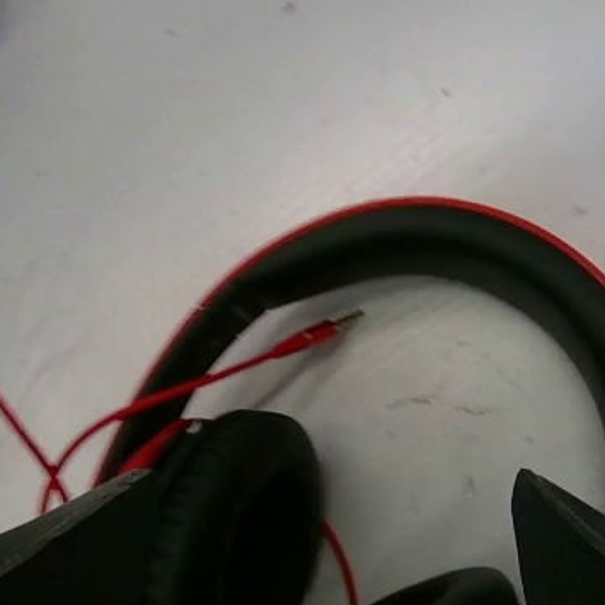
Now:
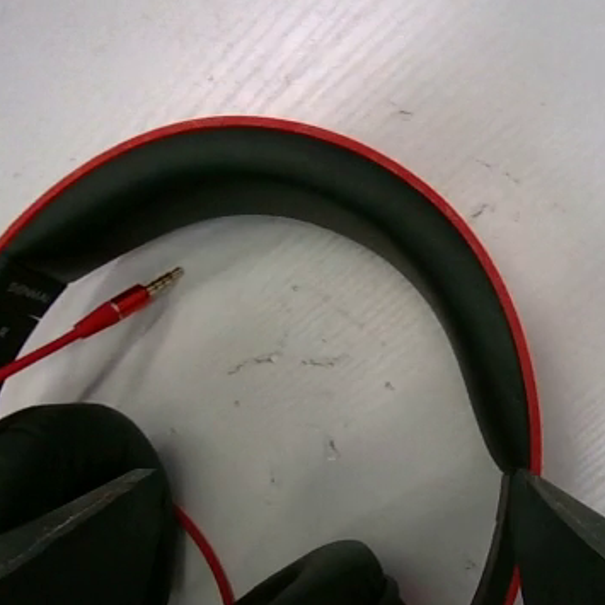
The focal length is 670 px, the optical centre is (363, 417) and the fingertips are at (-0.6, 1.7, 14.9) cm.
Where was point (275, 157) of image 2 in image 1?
[469, 234]
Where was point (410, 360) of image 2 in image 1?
[553, 421]
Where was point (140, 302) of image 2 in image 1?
[325, 336]
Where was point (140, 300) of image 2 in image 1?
[325, 334]
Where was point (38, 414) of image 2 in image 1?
[245, 417]
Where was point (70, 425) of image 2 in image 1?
[273, 430]
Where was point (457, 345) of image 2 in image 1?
out of view
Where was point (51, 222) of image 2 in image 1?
[280, 261]
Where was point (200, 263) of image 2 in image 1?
[379, 310]
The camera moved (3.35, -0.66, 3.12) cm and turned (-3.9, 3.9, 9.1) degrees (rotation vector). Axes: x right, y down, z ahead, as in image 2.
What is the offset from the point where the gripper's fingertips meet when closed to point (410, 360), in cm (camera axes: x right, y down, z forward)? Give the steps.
Match in image 1: (553, 421)
Lens distortion: small
Corrected for the turn = (553, 421) rotated by (3.9, -3.9, -9.1) degrees = (500, 350)
Shift in x = 500 - 410 = 90 px
Pixels from centre = 500 - 363 = 137 px
Depth = (focal length * move right - pixels from centre * move ahead) / shift = (670 * 3.35 - 137 * 3.12) / 90 = (2244.5 - 427.44) / 90 = 1817.06 / 90 = 20.2 cm
Right of the camera = (x - centre x) * depth / focal length = (410 - 363) * 20.2 / 670 = 1.4 cm
Down from the camera = (y - centre y) * depth / focal length = (360 - 417) * 20.2 / 670 = -1.7 cm
From the fingertips = (right, down, depth) - fingertips = (1.4, -1.7, 20.2) - (-0.6, 1.7, 14.9) = (2.0, -3.4, 5.3) cm
Is that point where the fingertips would close? no
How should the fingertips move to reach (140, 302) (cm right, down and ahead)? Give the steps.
Match in image 1: (325, 336)
Lens distortion: small
Corrected for the turn = (325, 336) rotated by (3.9, -3.9, -9.1) degrees = (262, 300)
Shift in x = 262 - 140 = 122 px
Pixels from centre = 262 - 363 = -101 px
Depth = (focal length * move right - pixels from centre * move ahead) / shift = (670 * 3.35 - (-101) * 3.12) / 122 = (2244.5 - (-315.12)) / 122 = 2559.62 / 122 = 21.0 cm
Right of the camera = (x - centre x) * depth / focal length = (140 - 363) * 21.0 / 670 = -7.0 cm
Down from the camera = (y - centre y) * depth / focal length = (302 - 417) * 21.0 / 670 = -3.6 cm
From the fingertips = (right, down, depth) - fingertips = (-7.0, -3.6, 21.0) - (-0.6, 1.7, 14.9) = (-6.4, -5.3, 6.1) cm
Is that point where the fingertips would close? no
